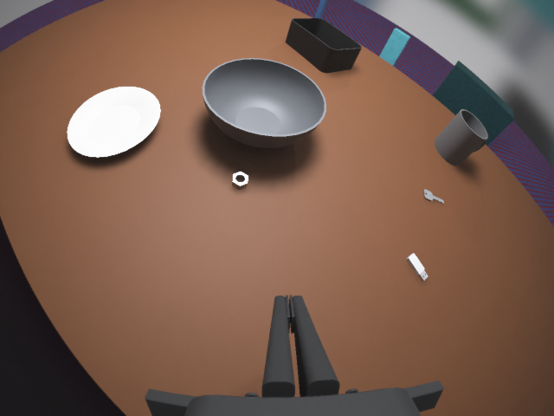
Q: distance from the nut at (x=240, y=177) to the key at (x=430, y=197)?
1: 160 millimeters
2: 646 millimeters
3: 321 millimeters
4: 80 millimeters
A: 3: 321 millimeters
Q: Check if the plate at (x=113, y=121) is closer to camera than the key at (x=430, y=197).
1: No
2: Yes
A: 2: Yes
Q: If I'm looking through this camera, how far away is the bowl at (x=263, y=102)?
1: 428 millimeters
2: 264 millimeters
A: 1: 428 millimeters
Q: what is distance of the bin at (x=318, y=49) to the camera
1: 840 millimeters
2: 299 millimeters
3: 501 millimeters
4: 1406 millimeters
A: 3: 501 millimeters
Q: How far from the camera would you say the plug at (x=417, y=267) is?
1: 344 millimeters
2: 672 millimeters
A: 1: 344 millimeters
Q: How much deeper does the mug at (x=460, y=138) sit in the image than the spot at pixel (x=348, y=218)?
1: 36 millimeters
2: 74 millimeters
A: 2: 74 millimeters
